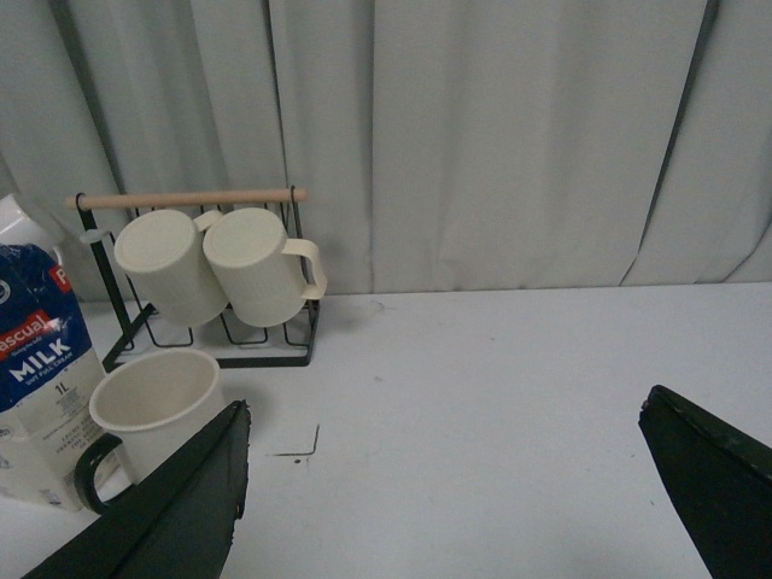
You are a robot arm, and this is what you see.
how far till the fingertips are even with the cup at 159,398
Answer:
23.4 cm
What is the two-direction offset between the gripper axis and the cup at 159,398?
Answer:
20.3 cm left, 21.2 cm down
